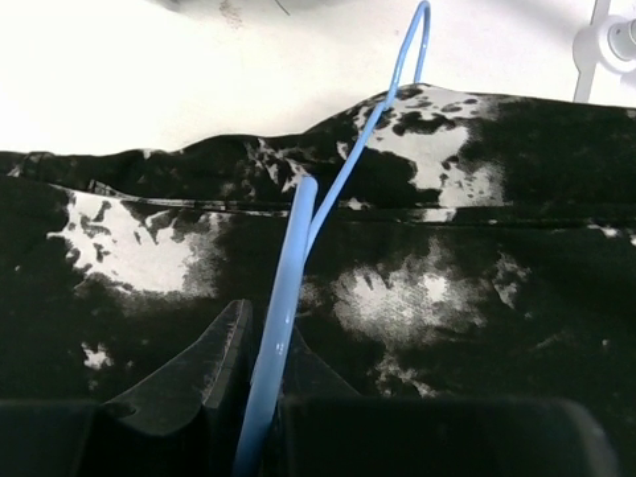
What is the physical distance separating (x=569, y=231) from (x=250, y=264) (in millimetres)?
157

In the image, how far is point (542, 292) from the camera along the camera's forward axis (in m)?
0.252

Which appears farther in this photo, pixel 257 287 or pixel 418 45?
pixel 418 45

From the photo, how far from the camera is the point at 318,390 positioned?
0.087 metres

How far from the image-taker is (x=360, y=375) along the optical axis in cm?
25.9

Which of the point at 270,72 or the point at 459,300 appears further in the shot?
the point at 270,72

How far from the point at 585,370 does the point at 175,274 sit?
0.206 meters

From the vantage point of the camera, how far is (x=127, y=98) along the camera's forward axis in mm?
333

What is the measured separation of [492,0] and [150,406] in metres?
0.508

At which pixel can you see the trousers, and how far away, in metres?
(495, 287), 0.256 metres

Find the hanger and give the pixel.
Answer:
(286, 260)

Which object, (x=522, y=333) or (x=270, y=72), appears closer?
(x=522, y=333)

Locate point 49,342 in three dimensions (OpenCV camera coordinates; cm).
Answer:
(-13.9, 5.4, 25.5)

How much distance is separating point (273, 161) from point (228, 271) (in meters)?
0.069

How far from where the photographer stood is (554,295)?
251mm

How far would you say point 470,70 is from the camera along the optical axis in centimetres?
46.1

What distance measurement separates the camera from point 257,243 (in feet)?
0.925

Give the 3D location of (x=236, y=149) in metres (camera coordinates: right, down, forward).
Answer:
(-0.049, -0.052, 0.303)

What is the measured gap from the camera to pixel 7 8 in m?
0.308

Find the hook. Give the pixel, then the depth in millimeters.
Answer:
(419,32), 442 millimeters
